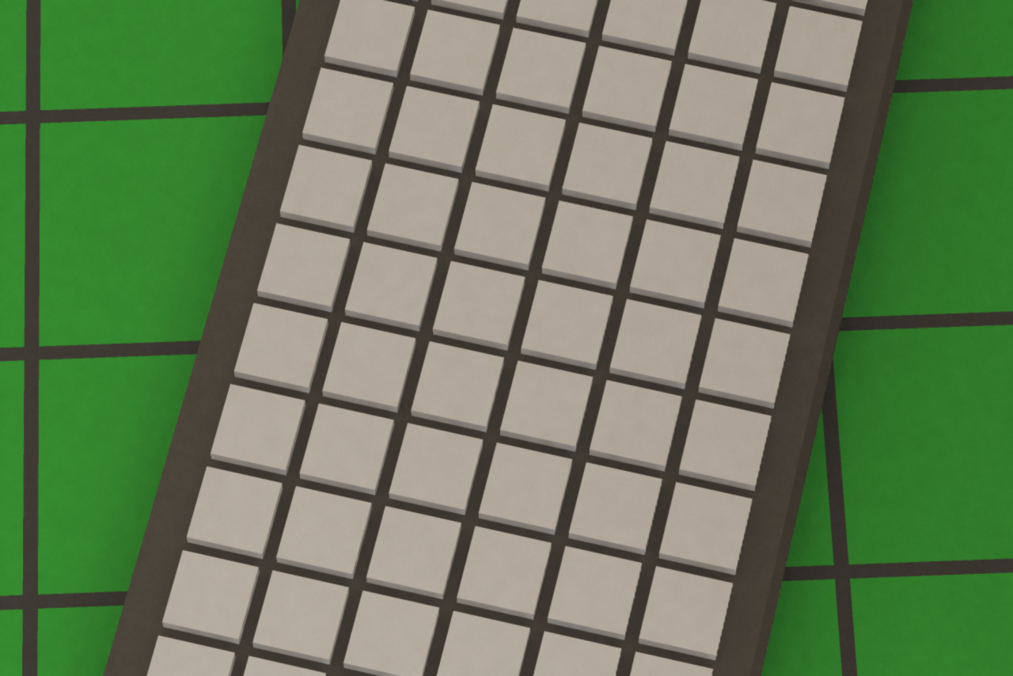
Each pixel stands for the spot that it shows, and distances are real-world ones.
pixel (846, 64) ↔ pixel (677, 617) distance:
13 cm
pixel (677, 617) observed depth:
87 cm
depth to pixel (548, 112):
92 cm
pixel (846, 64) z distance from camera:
92 cm
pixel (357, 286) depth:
90 cm
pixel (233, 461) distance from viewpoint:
89 cm
